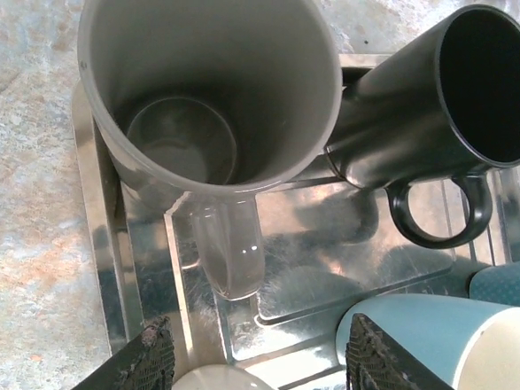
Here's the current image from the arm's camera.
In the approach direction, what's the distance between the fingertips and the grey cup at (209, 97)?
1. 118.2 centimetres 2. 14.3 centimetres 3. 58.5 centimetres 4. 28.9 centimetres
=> 2
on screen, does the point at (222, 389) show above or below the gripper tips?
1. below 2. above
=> 1
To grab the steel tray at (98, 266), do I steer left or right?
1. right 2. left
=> 2
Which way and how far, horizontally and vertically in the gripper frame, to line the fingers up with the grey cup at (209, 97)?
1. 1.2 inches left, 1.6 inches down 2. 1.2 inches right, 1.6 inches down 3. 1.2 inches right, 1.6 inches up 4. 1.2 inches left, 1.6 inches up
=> 4
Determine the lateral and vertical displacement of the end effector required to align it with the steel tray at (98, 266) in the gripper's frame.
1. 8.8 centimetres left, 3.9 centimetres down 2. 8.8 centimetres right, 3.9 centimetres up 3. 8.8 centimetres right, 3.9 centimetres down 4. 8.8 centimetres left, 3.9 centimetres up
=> 1
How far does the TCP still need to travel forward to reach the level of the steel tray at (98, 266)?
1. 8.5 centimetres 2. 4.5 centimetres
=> 1
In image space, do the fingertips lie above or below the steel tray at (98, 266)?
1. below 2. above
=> 1
